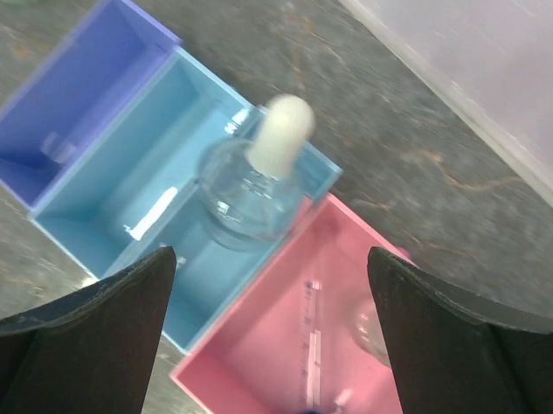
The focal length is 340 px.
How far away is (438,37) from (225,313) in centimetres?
28.3

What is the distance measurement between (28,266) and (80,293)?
0.28 m

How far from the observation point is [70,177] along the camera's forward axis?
247mm

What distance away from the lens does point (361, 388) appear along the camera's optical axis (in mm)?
290

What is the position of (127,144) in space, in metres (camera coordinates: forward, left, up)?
(0.280, 0.122, 0.051)

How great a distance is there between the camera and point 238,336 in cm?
29.6

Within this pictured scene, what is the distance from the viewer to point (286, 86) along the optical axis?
12.79 inches

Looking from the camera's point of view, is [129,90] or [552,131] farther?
[129,90]

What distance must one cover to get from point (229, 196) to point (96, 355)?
0.13m

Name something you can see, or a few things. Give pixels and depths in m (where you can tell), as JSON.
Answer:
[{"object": "pink bin", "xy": [286, 364], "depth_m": 0.293}, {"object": "white-capped clear bottle", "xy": [255, 185]}]

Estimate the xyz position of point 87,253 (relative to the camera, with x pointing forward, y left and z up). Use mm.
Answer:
(259, 144, -36)

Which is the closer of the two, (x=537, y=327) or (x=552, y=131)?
(x=537, y=327)

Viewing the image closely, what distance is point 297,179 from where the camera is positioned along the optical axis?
21.8 centimetres

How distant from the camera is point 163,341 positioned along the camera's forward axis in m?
0.30

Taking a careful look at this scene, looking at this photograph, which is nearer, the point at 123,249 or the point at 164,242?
the point at 164,242

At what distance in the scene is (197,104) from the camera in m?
0.32

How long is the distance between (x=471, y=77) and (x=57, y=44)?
15.49 inches

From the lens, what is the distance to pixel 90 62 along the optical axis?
0.939 ft
